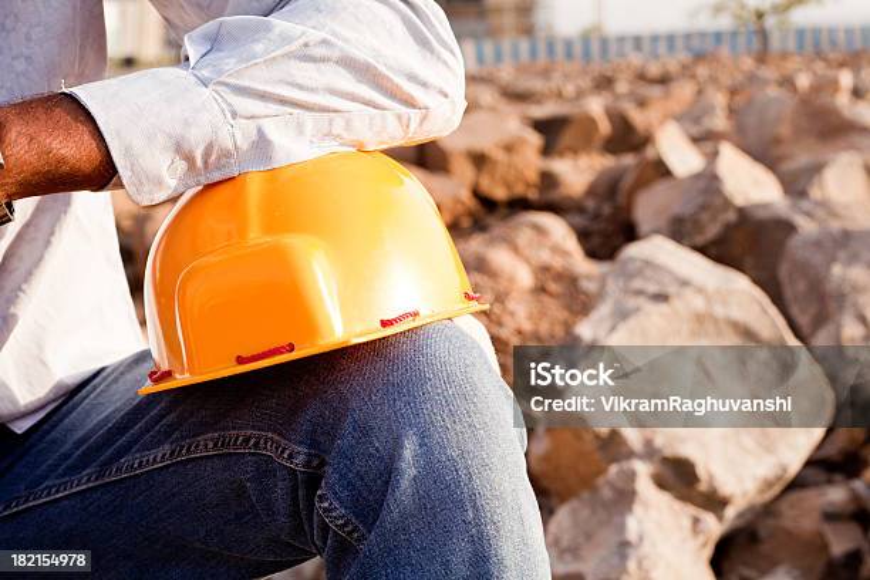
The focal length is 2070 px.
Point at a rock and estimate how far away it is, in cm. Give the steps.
Location: (680, 302)
Opposite edges: (603, 293), (785, 321)
Apparent span = sqrt((785 - 603)^2 + (321 - 293)^2) = 184 px
Physical span: about 24.3 cm
Depth = focal length * physical span / apparent span = 2070 * 24.3 / 184 = 273.4 cm
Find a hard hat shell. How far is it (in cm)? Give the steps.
Location: (296, 269)
Opposite edges: (145, 309), (444, 229)
Apparent span = sqrt((444 - 145)^2 + (309 - 229)^2) = 310 px
Physical span: about 23.0 cm
Depth = focal length * physical span / apparent span = 2070 * 23.0 / 310 = 153.6 cm
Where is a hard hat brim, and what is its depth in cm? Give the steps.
Location: (307, 350)
Opposite edges: (140, 393), (486, 304)
Apparent span = sqrt((486 - 140)^2 + (393 - 304)^2) = 357 px
Physical span: about 27.1 cm
Depth = focal length * physical span / apparent span = 2070 * 27.1 / 357 = 157.1 cm
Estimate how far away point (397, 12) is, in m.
1.57
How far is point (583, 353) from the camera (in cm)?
269.9
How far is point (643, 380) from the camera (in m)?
2.59
